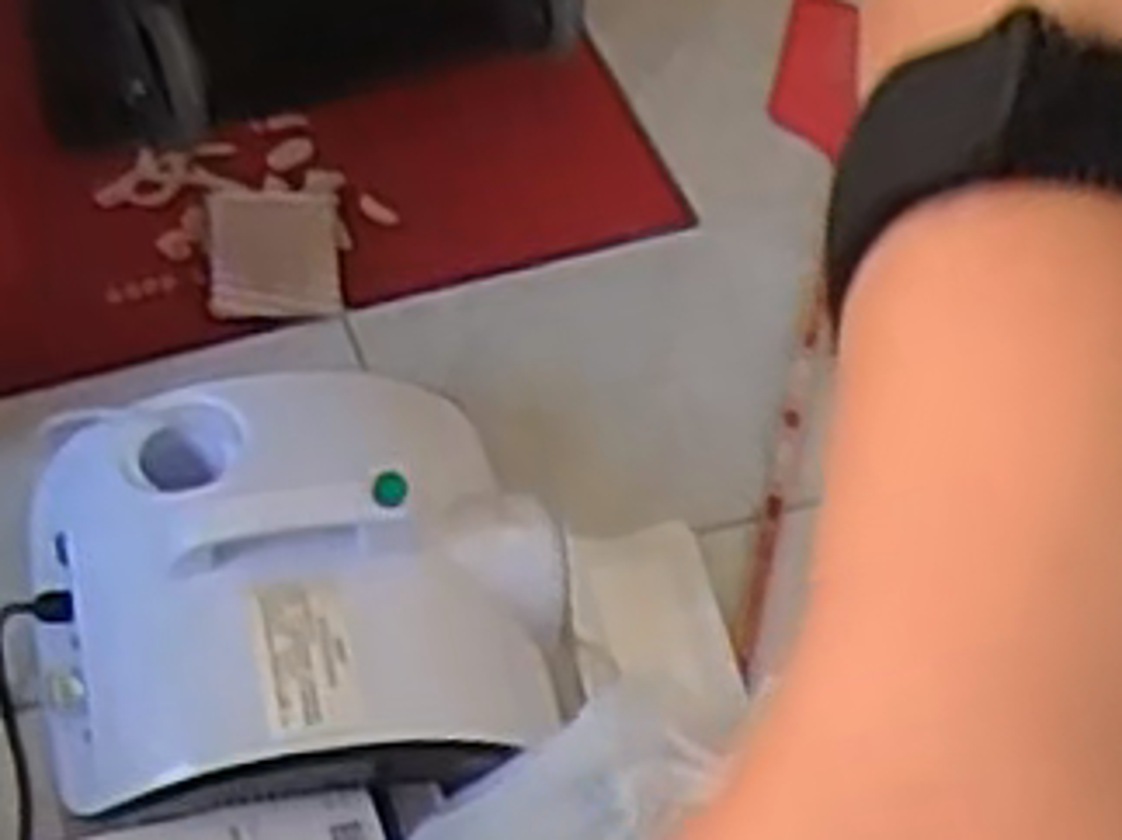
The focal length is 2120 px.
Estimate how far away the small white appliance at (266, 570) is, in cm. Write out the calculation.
Opposite edges: (30, 587), (567, 587)
Real size ≈ 31.6 cm
Size in pixels = 567 − 30 = 537 px
Distance from the camera = focal length × real size / size in pixels = 2120 × 31.6 / 537 = 124.8 cm
